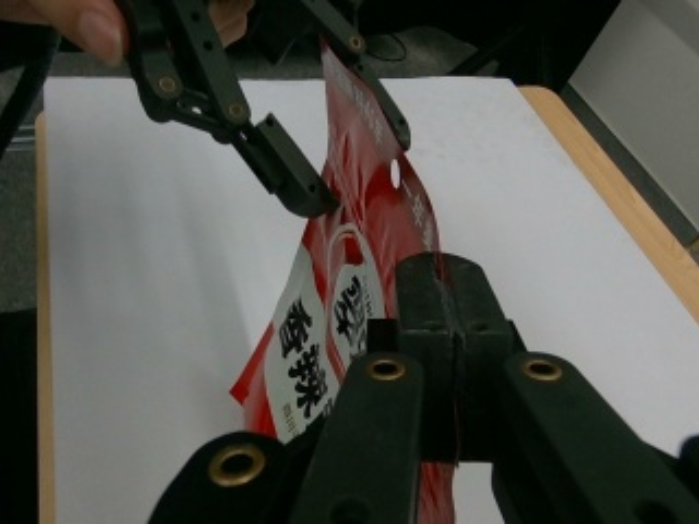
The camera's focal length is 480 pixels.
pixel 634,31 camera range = 138.4 centimetres
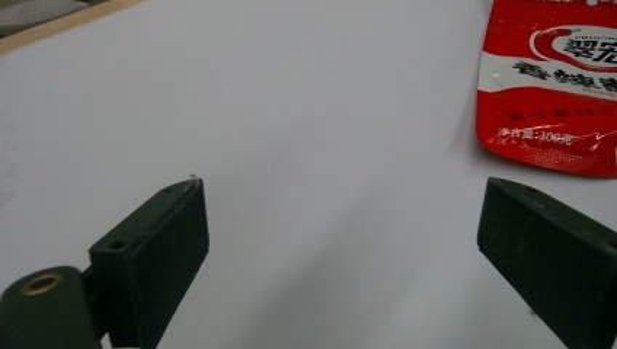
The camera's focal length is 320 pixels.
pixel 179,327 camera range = 14.4 centimetres
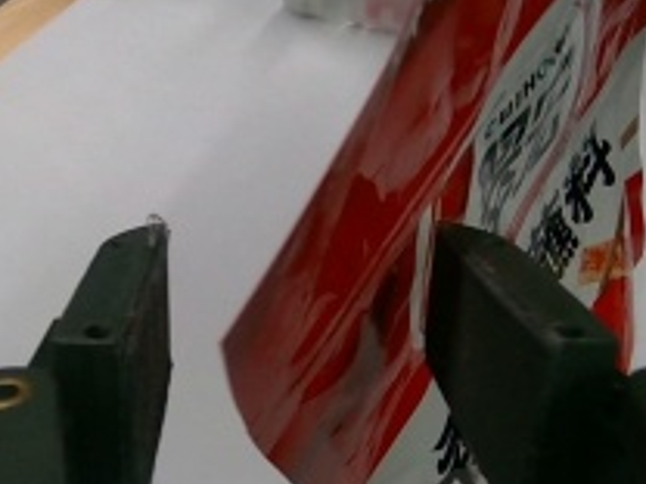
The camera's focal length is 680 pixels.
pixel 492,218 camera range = 13.9 centimetres
